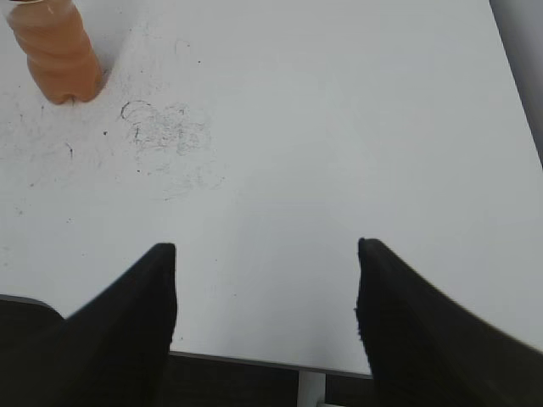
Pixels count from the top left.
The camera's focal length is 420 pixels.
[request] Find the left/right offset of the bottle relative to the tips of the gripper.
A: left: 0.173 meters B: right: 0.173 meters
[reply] A
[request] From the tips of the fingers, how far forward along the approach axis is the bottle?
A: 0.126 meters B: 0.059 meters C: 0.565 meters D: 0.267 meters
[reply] D
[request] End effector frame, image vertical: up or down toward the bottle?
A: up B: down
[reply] A
